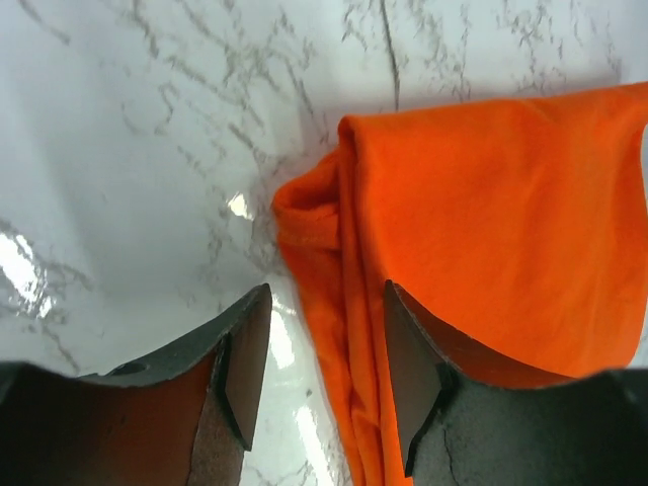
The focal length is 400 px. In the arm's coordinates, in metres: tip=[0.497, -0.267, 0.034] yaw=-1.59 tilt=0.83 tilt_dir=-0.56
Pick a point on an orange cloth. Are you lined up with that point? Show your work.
Orange cloth: at (500, 208)
Spot straight below the gripper: (310, 286)
Gap right in the image ≈ 0.085 m
Gap up in the image ≈ 0.029 m
Image right, in the arm's axes = (cos(yaw), sin(yaw)) = (cos(-1.59), sin(-1.59)) = (-0.019, -1.000)
Image up, in the arm's axes = (-sin(yaw), cos(yaw)) = (1.000, -0.019)
Move = gap right × image right + gap up × image up = 0.085 × (-0.019, -1.000) + 0.029 × (1.000, -0.019) = (0.027, -0.086) m
Goal = tip + move = (0.497, -0.267) + (0.027, -0.086) = (0.524, -0.353) m
Length of the move = √(0.027² + (-0.086)²) = 0.090 m
Lined up (within 0.02 m)? 0.090 ≥ 0.02, so no
